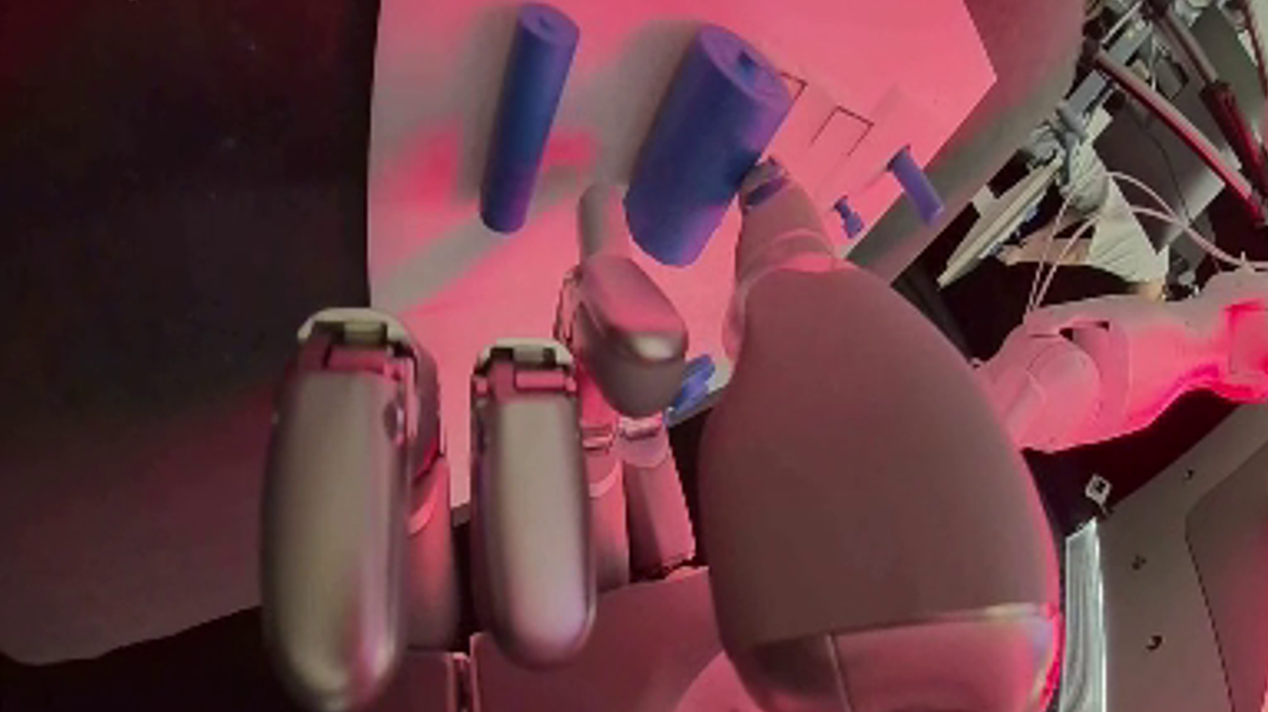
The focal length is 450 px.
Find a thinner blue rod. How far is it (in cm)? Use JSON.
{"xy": [524, 117], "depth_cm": 9.9}
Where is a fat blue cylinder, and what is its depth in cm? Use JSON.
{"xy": [706, 140], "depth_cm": 12.7}
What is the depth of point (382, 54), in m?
0.078
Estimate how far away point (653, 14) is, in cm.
11.3
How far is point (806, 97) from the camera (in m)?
0.153
